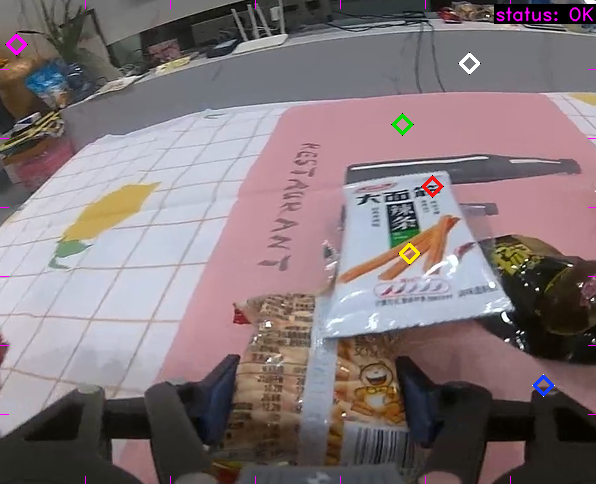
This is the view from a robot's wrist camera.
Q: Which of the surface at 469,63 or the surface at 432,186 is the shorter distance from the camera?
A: Closer: the surface at 432,186
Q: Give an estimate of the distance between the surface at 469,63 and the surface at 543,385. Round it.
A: roughly 51 inches
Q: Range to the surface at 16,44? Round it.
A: 64 inches from the camera.
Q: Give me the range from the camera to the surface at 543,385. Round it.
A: I'd estimate 5 inches.
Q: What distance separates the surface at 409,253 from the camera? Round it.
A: The camera is 6 inches from the surface at 409,253.
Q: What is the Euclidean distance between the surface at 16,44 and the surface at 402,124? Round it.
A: roughly 87 inches
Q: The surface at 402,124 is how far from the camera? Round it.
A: The camera is 14 inches from the surface at 402,124.
